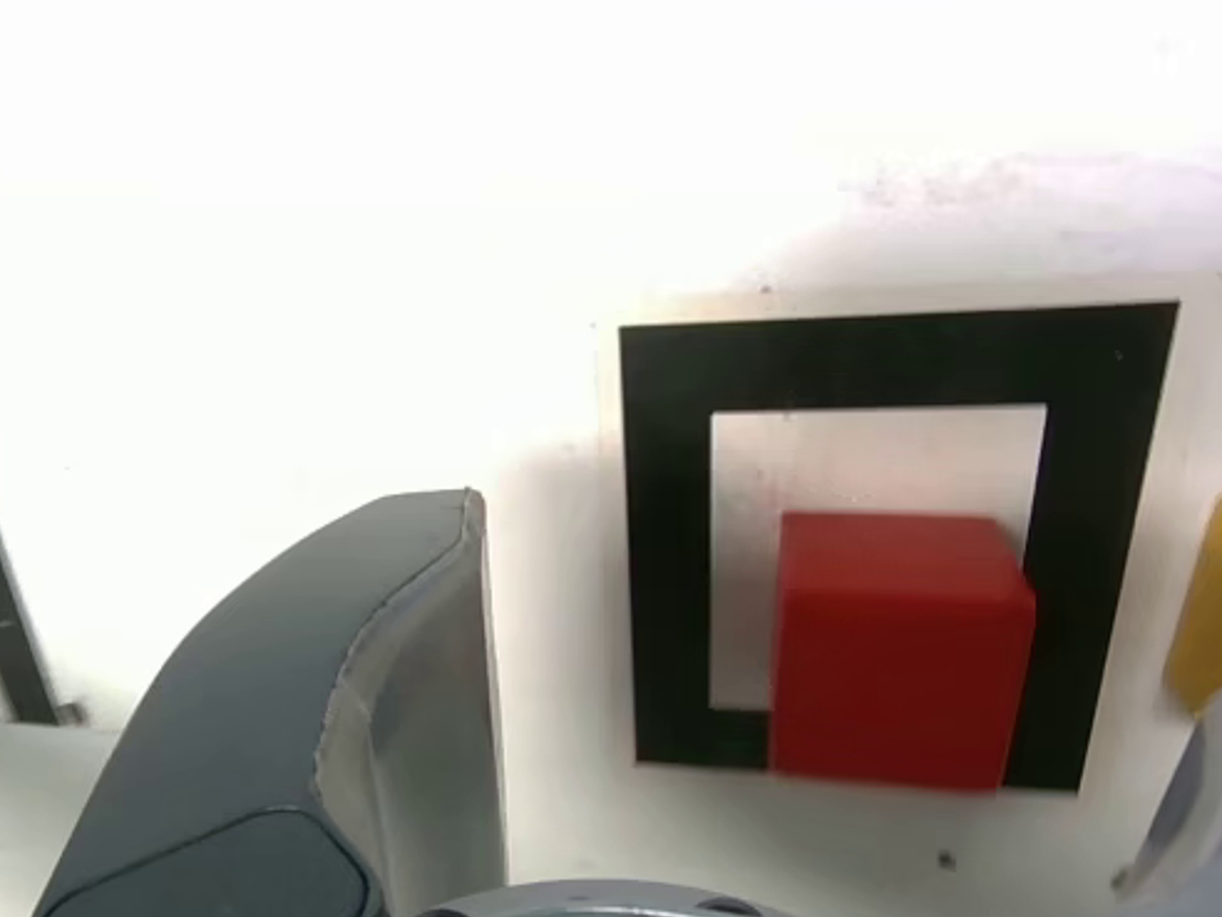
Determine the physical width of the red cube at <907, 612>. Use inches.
About 1.6 in, judging by the image.
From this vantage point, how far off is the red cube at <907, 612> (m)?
About 0.165 m.
